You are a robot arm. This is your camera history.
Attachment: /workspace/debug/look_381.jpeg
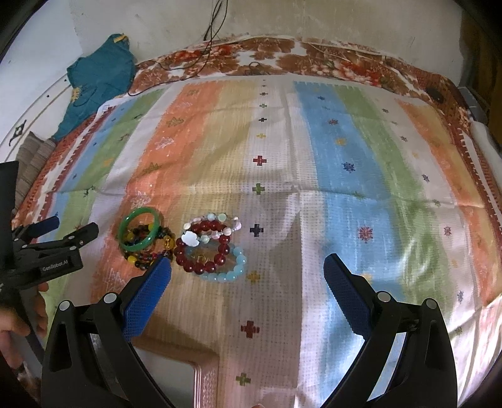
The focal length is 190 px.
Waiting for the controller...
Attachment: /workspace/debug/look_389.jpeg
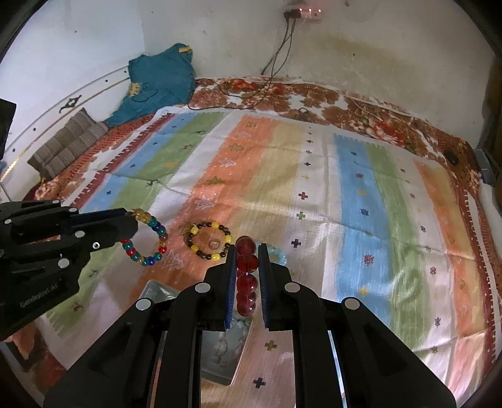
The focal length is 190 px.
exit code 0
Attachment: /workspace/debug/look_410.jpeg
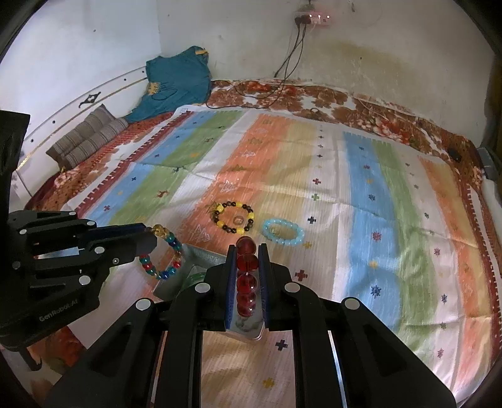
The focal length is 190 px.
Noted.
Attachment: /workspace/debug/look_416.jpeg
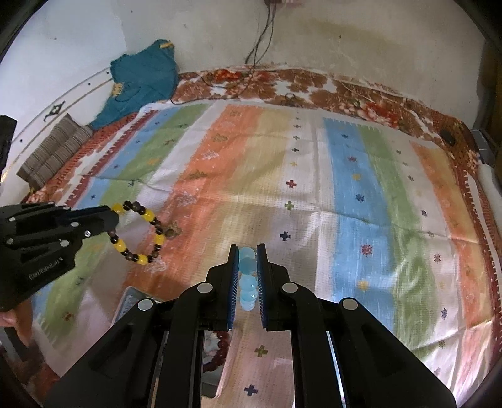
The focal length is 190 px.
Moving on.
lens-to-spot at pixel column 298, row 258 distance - 26.9 cm
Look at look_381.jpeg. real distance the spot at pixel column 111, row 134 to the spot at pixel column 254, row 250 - 48.1 cm
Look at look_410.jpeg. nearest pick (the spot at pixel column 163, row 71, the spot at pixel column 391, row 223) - the spot at pixel column 391, row 223
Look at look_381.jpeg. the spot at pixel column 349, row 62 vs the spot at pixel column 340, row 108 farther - the spot at pixel column 349, row 62
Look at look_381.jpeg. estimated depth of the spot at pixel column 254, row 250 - 21.9 cm
